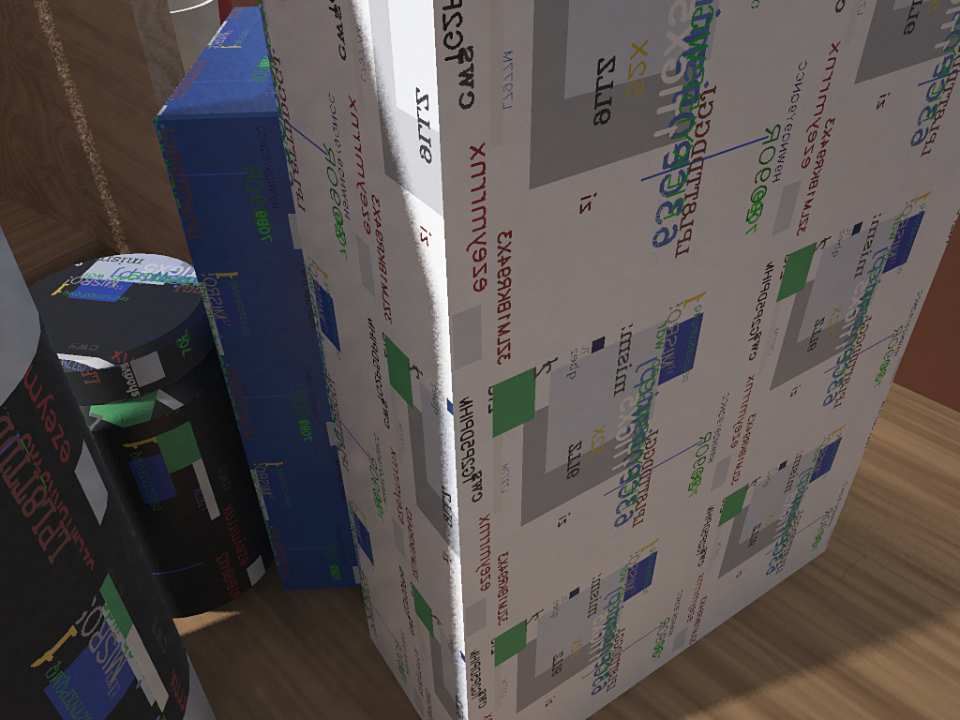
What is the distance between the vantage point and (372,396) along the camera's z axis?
0.543 feet

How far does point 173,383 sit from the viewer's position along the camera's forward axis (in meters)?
0.215

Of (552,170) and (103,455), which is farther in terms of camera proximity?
(103,455)

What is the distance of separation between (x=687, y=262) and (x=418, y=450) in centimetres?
6.2

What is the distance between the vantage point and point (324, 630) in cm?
26.4

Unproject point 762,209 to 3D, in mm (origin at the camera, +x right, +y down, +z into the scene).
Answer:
(54, -29, 152)

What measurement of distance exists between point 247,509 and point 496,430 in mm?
140

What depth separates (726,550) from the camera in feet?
0.760

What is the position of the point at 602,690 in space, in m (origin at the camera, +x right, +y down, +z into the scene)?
(0.036, 0.097, 0.234)

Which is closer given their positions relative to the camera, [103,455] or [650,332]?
[650,332]

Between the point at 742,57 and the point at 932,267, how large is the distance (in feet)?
0.383

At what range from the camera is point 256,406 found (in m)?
0.221

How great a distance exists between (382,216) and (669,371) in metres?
0.070

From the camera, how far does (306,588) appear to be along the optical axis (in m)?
0.272

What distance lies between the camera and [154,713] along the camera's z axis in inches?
7.26

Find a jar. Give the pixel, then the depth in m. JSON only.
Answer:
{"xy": [161, 421], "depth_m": 0.212}

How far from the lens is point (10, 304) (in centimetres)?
13.1

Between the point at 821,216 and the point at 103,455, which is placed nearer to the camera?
the point at 821,216
